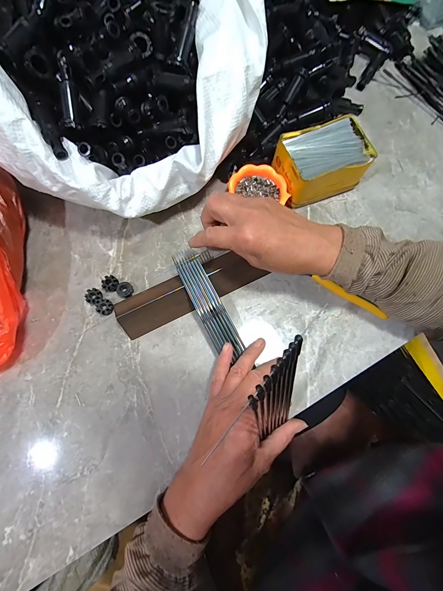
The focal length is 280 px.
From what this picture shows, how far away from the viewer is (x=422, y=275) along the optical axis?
284 millimetres

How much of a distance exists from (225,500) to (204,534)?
33 millimetres

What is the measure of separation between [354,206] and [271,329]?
22.0 cm

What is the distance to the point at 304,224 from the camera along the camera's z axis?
29.2 centimetres

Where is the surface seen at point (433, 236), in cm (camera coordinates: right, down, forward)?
(30.3, -8.5, 40.4)

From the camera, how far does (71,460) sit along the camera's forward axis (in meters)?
0.303

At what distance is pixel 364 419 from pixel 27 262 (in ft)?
1.872

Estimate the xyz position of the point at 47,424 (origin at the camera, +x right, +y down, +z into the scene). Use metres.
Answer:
(-0.192, 0.141, 0.310)

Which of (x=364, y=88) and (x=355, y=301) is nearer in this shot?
(x=355, y=301)

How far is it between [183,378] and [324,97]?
0.441 metres

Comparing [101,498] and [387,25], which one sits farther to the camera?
[387,25]

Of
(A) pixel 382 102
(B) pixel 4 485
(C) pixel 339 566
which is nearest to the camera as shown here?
(C) pixel 339 566

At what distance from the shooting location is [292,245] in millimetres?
280

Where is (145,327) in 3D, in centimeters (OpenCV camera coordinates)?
(-9.1, 3.8, 33.8)

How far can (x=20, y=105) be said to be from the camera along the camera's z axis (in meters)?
0.262

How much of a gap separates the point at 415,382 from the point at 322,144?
3.473 feet

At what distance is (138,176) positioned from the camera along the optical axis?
31.4 centimetres

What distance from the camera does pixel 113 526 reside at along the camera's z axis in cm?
28.9

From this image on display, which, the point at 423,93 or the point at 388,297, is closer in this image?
the point at 388,297

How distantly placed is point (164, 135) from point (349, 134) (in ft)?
0.784

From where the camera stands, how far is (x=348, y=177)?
37.1 centimetres

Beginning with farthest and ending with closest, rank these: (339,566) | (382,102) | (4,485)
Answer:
(382,102)
(4,485)
(339,566)

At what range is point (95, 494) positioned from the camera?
0.974ft
